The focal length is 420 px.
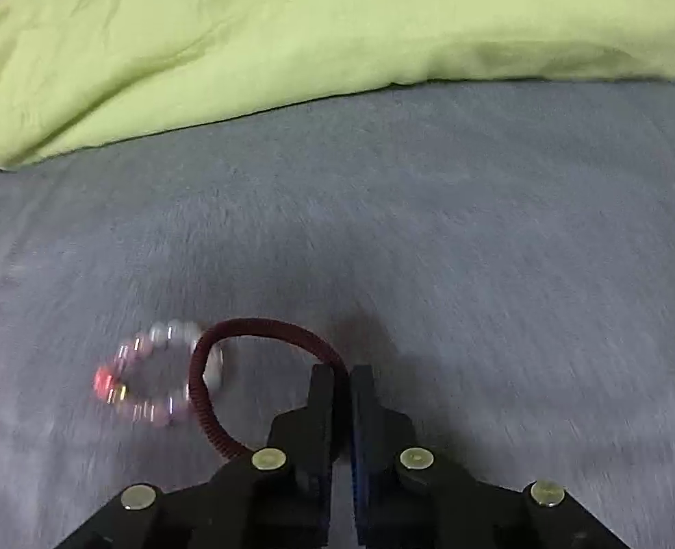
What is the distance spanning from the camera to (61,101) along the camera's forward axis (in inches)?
9.20

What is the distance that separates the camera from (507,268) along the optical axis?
5.98 inches

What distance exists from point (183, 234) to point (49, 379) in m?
0.09

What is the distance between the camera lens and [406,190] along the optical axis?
0.593 ft

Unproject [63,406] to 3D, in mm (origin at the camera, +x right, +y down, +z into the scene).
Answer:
(-114, 56, 143)

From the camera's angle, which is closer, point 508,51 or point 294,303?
point 294,303

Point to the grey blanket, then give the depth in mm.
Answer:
(465,229), 165 mm

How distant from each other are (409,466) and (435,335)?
69mm

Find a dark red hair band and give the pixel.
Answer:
[260,331]

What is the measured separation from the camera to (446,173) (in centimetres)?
18.4

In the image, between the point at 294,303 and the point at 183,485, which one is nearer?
the point at 183,485

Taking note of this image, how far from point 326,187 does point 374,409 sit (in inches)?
4.58

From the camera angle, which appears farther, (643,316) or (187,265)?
(187,265)

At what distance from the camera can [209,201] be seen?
0.20 m

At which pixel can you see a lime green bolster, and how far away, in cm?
(260, 22), 22.4 cm

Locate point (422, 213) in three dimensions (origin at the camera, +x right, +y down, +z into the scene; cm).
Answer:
(3.6, -2.5, 17.3)

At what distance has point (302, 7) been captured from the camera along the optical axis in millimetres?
218

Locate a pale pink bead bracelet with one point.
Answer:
(154, 375)

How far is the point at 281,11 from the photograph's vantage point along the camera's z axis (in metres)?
0.22

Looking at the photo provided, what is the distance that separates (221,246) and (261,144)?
0.229 feet

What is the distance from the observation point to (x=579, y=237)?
6.11 inches
